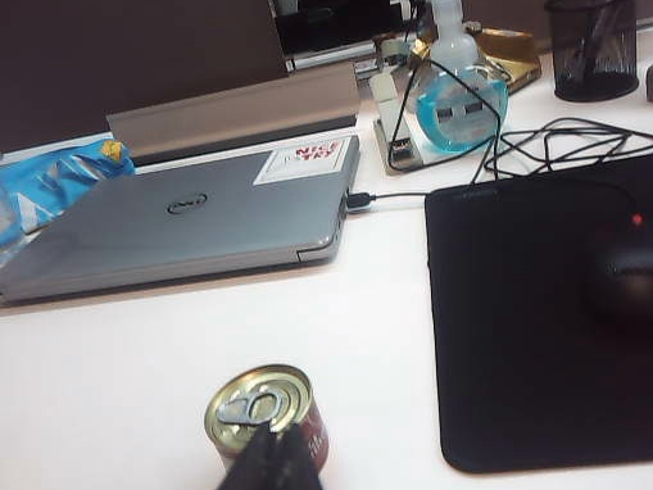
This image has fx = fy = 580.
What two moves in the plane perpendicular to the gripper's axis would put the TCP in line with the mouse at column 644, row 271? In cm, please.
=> right 16.6 cm; down 10.1 cm
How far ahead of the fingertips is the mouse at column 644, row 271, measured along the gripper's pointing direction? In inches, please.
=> 7.4 in
